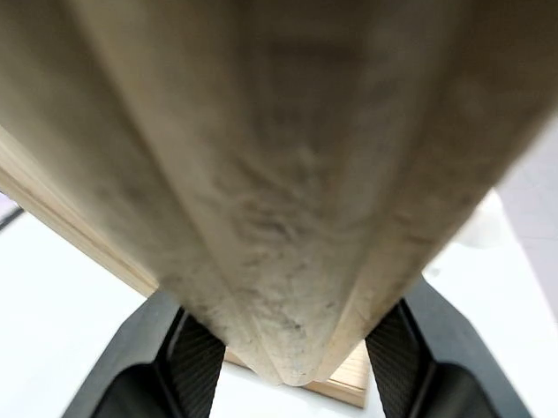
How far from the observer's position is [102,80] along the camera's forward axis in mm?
33

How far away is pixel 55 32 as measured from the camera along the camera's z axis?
0.099ft

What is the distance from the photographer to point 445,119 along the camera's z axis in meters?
0.034

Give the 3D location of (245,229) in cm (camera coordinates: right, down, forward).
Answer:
(-0.5, 0.3, 4.4)

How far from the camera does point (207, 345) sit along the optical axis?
70 millimetres

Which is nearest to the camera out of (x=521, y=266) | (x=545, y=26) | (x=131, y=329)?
(x=545, y=26)

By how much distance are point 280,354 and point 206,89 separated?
74 mm

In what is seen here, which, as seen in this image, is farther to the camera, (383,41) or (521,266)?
(521,266)

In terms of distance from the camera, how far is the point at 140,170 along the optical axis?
0.039m

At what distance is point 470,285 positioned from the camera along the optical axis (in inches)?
10.75

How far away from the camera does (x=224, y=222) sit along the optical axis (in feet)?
0.143

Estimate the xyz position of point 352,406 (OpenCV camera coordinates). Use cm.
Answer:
(5.9, 15.9, 20.6)

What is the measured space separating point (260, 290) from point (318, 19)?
0.046 metres

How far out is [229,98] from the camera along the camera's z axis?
0.033 m

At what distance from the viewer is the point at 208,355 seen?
0.071 m

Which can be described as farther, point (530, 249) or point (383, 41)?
point (530, 249)

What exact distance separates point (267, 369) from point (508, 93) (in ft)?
0.319

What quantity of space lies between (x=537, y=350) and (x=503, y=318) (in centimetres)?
3.4

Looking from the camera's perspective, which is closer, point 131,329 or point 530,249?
point 131,329

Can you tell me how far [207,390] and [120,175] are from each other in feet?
0.206

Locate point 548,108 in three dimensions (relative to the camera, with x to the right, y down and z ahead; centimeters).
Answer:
(3.4, -1.3, 3.3)

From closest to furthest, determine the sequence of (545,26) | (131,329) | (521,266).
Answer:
(545,26)
(131,329)
(521,266)
